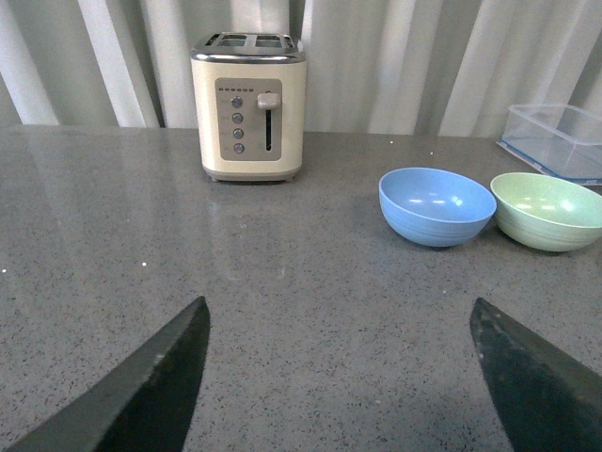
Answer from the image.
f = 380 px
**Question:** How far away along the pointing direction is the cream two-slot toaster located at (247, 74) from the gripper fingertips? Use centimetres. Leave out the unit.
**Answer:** 41.9

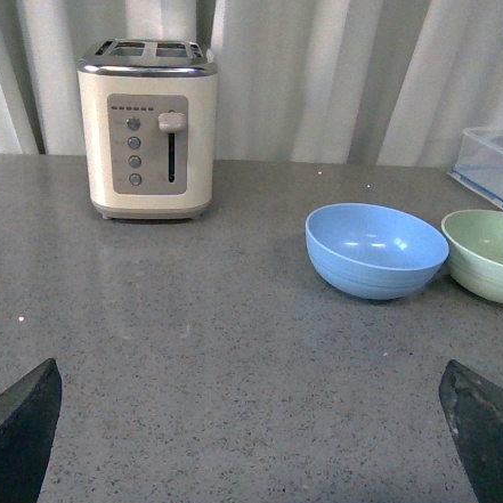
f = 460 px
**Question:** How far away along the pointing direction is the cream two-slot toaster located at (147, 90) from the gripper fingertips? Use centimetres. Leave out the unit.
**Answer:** 42.0

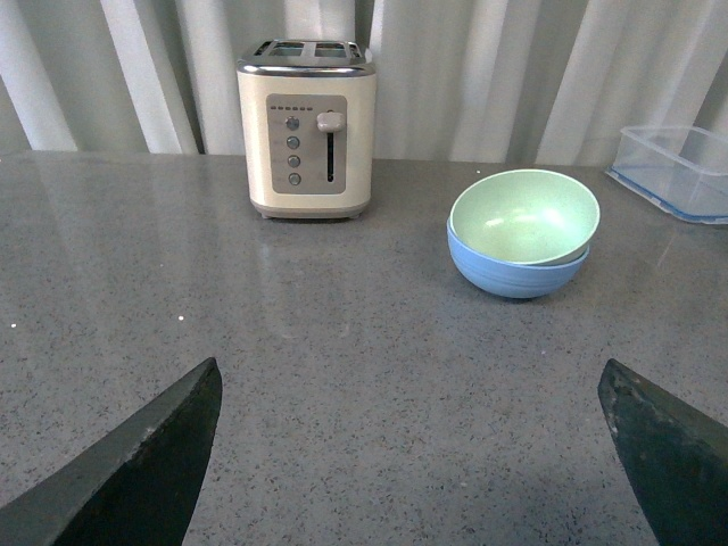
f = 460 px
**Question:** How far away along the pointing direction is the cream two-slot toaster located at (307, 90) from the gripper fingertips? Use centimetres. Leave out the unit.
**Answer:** 42.1

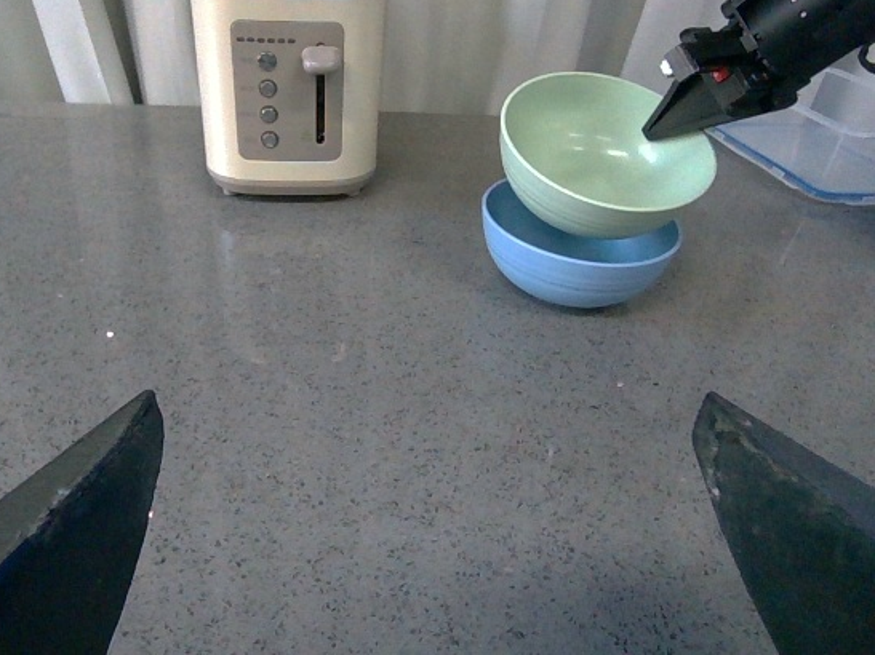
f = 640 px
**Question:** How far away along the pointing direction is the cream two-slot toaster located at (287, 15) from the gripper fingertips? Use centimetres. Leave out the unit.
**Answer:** 42.1

